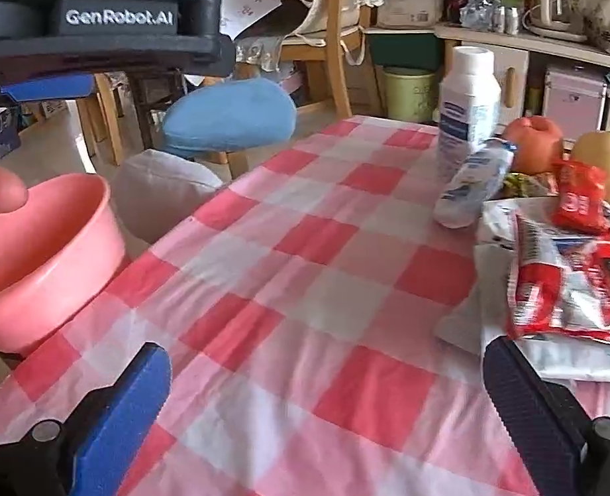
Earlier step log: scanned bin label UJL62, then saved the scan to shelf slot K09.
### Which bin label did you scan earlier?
UJL62

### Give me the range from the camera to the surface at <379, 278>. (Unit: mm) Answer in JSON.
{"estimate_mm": 296}

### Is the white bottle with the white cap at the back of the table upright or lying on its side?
Upright

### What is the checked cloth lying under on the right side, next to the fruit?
Snack packets and bags

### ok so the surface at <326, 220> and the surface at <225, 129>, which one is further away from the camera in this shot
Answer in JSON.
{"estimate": "surface at <225, 129>"}

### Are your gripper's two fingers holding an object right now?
No, nothing

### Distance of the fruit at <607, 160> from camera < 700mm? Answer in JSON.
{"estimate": true}

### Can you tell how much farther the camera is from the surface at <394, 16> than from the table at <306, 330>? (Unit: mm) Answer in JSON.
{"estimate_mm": 1112}

